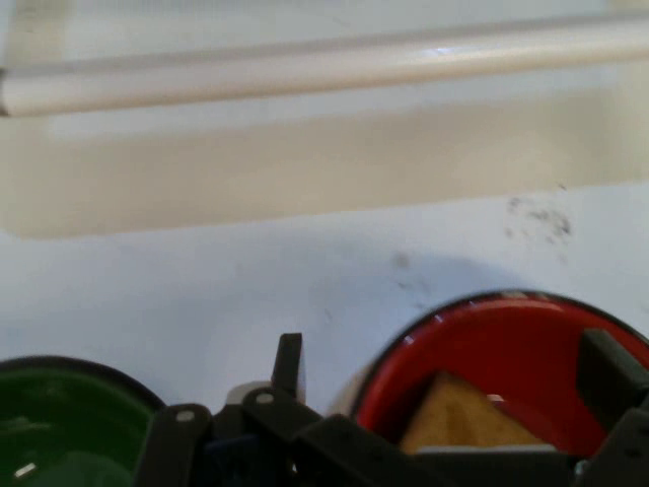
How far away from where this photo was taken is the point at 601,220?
1.097 ft

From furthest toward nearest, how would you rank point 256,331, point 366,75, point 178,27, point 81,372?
1. point 178,27
2. point 256,331
3. point 81,372
4. point 366,75

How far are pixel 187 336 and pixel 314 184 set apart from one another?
108 mm

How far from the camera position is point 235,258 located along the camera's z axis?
0.331 meters

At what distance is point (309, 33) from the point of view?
14.70 inches

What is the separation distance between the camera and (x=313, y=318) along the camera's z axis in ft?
1.051

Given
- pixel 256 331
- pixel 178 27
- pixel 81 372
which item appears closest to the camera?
pixel 81 372

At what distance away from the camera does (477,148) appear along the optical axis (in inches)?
13.74

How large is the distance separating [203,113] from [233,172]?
0.043 m

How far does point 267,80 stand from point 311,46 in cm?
2.1

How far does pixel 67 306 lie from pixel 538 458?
0.279 metres

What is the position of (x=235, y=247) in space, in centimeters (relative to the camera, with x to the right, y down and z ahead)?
(-4.9, 0.2, 33.3)

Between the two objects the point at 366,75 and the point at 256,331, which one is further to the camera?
the point at 256,331

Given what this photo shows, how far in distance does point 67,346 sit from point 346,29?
0.240m

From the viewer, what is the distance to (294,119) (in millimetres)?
357

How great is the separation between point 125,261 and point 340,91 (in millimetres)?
156

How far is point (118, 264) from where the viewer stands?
331mm

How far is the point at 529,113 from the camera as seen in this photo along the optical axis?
1.168ft

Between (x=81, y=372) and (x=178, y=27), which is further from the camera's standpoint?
(x=178, y=27)

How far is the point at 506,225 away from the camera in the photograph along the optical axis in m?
0.334

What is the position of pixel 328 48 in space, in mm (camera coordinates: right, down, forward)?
(1, -72, 228)

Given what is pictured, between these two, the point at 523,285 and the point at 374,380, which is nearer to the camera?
the point at 374,380

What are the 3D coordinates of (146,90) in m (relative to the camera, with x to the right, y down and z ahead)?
(-0.066, -0.056, 0.228)
